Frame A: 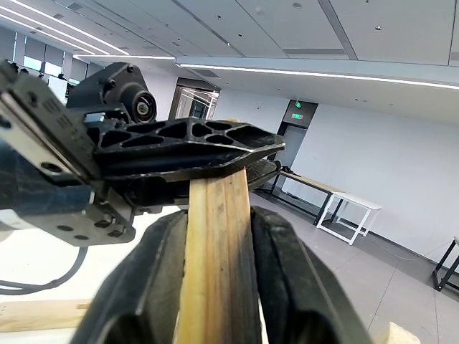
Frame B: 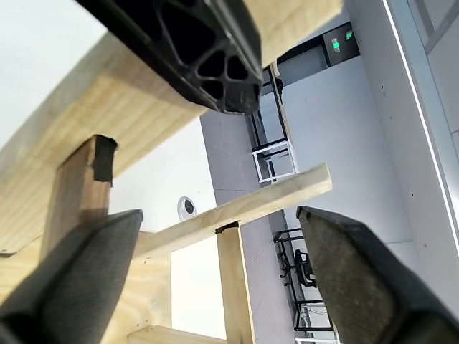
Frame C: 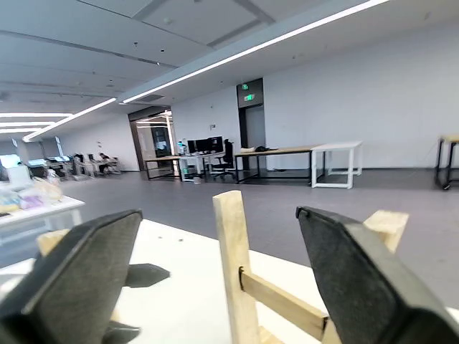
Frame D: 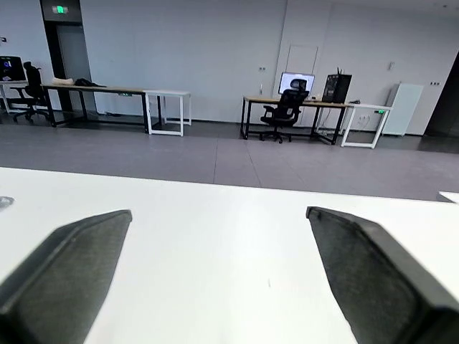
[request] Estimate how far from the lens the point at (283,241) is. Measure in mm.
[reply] 292
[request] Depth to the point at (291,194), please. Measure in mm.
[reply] 418
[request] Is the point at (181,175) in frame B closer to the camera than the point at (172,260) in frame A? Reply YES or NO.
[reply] NO
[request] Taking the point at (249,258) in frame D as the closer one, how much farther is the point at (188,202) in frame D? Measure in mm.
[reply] 99
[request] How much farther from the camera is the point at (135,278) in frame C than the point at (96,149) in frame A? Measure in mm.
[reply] 104
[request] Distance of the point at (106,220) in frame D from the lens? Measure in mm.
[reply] 77
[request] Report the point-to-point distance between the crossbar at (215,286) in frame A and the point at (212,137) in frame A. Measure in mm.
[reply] 61
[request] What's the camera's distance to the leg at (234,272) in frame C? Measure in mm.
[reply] 218
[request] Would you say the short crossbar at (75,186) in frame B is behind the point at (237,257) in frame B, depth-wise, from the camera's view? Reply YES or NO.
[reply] NO
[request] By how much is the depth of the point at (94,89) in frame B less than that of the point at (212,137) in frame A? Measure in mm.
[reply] 22
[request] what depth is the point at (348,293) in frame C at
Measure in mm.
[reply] 64
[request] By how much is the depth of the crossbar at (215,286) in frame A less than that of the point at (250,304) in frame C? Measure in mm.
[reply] 148
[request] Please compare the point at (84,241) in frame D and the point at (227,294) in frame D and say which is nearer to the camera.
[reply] point at (84,241) in frame D
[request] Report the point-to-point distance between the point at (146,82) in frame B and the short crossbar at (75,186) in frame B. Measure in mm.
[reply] 48
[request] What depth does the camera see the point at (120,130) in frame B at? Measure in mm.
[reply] 91
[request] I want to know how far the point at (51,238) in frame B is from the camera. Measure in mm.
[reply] 85
